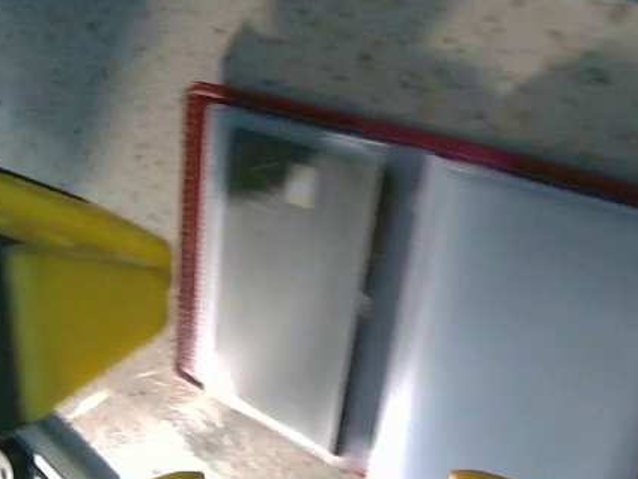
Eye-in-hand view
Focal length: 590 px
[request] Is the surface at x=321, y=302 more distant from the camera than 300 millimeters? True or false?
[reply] false
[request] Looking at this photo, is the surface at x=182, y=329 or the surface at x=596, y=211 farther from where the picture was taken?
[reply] the surface at x=182, y=329
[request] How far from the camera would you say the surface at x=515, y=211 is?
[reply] around 125 millimeters
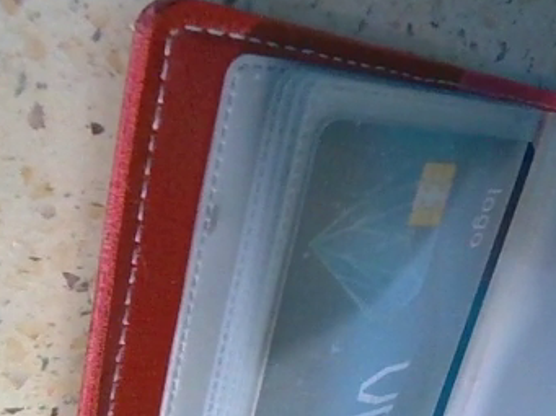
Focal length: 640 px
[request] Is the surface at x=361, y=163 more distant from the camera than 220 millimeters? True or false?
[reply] false
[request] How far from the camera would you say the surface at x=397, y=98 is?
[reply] around 91 millimeters
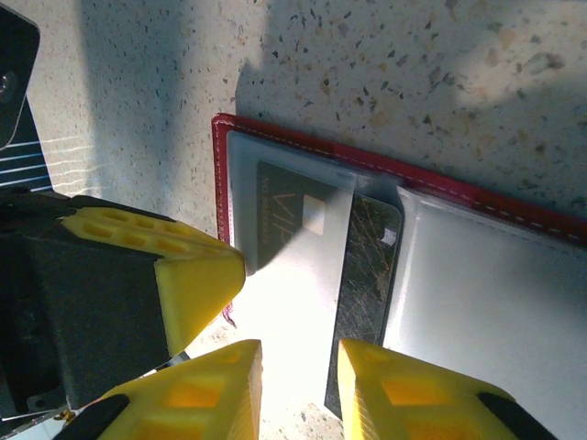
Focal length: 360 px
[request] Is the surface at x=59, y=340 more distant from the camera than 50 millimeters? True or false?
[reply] true
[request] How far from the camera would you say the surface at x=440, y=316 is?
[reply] around 88 millimeters
